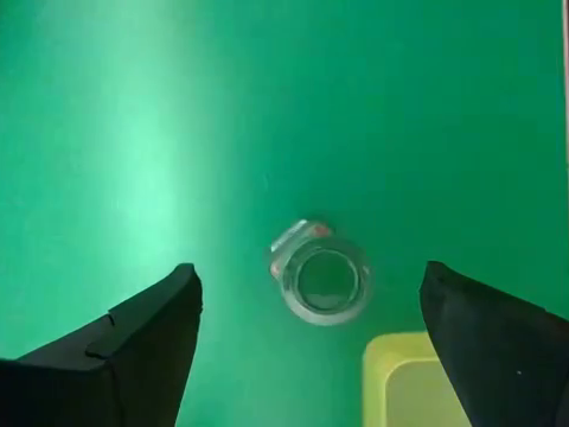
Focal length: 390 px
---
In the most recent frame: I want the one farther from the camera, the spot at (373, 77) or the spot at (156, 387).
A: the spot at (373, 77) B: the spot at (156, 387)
A
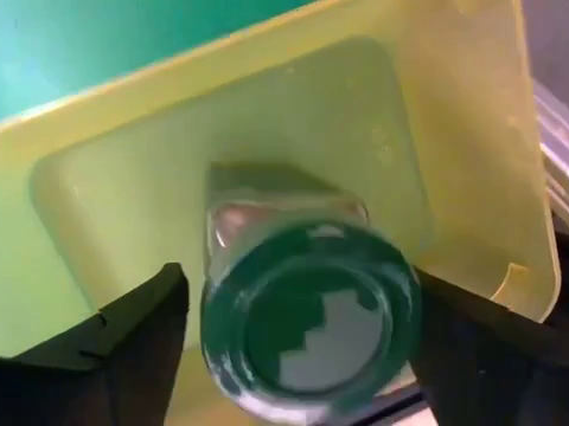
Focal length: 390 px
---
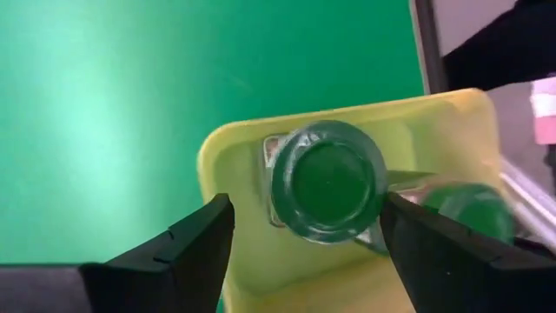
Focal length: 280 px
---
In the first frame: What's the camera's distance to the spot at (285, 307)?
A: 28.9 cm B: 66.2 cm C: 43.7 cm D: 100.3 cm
A
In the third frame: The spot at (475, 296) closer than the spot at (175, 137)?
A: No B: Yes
B
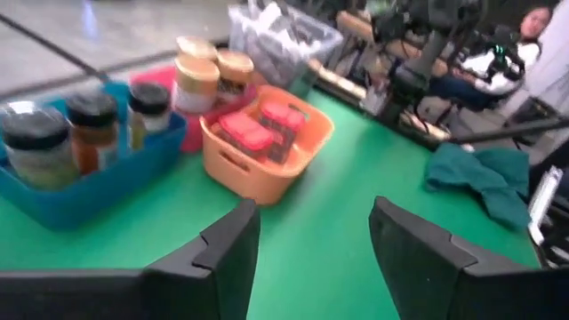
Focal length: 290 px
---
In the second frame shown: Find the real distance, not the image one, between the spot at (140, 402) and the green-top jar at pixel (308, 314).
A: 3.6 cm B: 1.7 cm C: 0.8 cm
A
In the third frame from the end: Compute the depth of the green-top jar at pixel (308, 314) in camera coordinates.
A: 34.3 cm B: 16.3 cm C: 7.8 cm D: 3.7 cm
C
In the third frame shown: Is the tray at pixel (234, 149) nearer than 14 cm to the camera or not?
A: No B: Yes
A
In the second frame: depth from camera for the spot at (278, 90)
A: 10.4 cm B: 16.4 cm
B
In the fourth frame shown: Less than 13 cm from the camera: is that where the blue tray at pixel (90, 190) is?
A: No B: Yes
A
